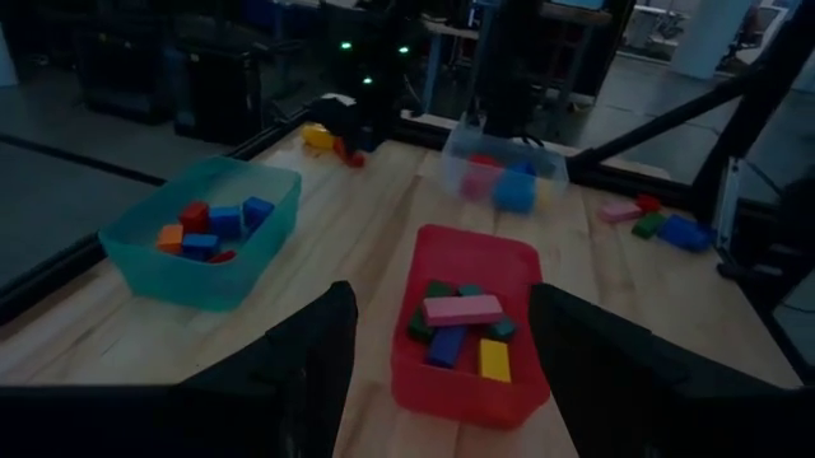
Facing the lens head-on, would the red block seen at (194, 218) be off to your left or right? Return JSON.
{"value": "right"}
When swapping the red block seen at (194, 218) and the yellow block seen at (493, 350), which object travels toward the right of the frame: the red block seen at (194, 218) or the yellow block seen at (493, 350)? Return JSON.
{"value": "the red block"}
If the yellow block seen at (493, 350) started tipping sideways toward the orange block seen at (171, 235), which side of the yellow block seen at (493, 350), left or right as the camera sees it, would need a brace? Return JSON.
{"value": "left"}
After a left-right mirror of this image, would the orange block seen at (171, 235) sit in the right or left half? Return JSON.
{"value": "right"}
